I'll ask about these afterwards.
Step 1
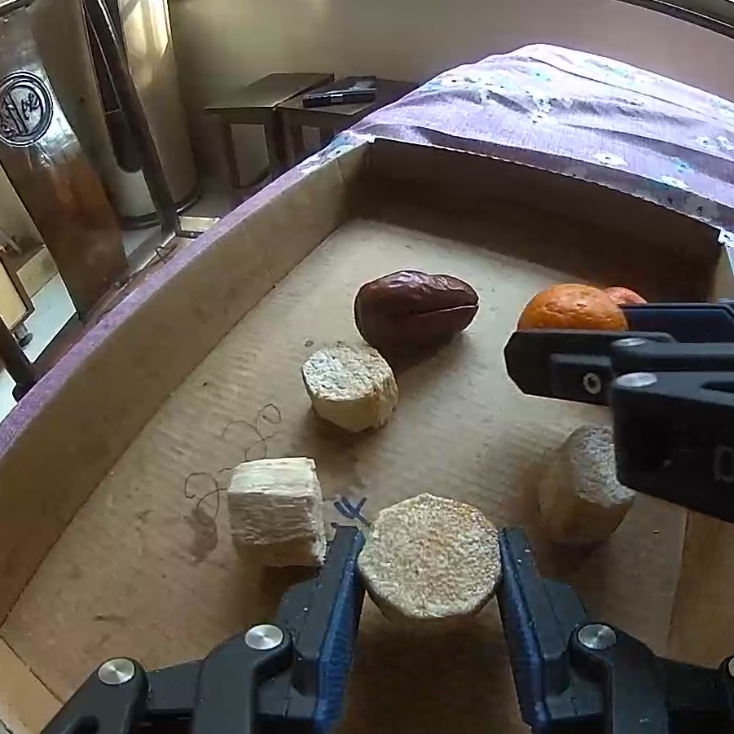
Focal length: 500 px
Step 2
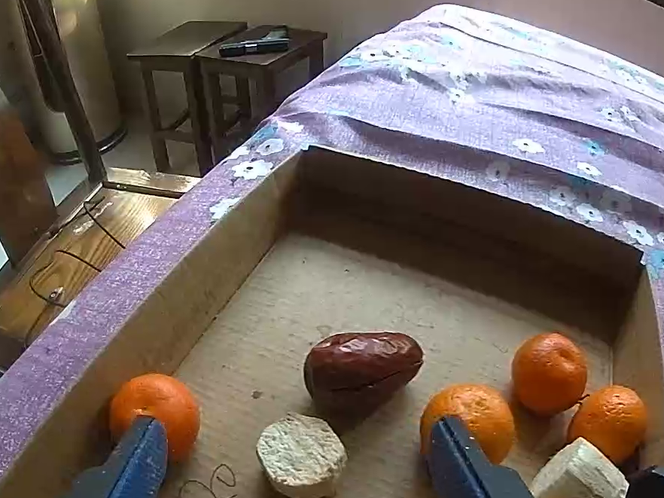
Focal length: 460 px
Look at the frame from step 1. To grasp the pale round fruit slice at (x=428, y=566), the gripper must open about 0.032 m.
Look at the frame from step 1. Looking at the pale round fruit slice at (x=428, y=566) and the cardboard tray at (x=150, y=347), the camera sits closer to the pale round fruit slice.
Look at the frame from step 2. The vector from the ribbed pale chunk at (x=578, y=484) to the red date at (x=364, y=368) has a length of 0.086 m.
